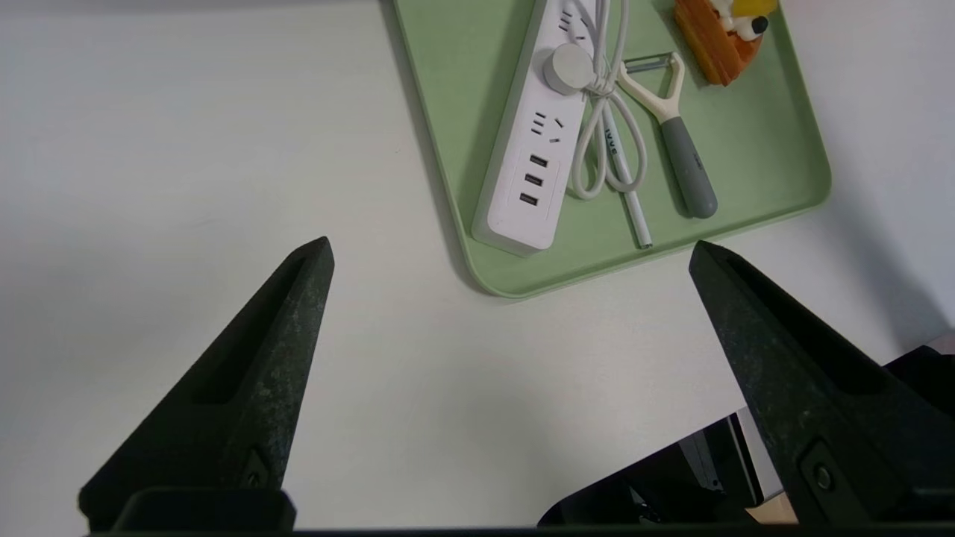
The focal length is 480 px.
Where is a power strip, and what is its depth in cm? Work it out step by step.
Location: (532, 155)
Edges: (503, 114), (578, 133)
Apparent size = sqrt((578 - 503)^2 + (133 - 114)^2) = 77 px
Real size ≈ 5.3 cm
Depth = focal length * real size / apparent size = 480 * 5.3 / 77 = 33.0 cm
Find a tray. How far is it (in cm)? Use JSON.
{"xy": [750, 120], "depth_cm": 43.7}
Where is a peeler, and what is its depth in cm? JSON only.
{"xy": [665, 107], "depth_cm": 39.0}
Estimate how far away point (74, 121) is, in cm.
26.0
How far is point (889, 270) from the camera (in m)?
0.480
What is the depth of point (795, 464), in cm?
8.7
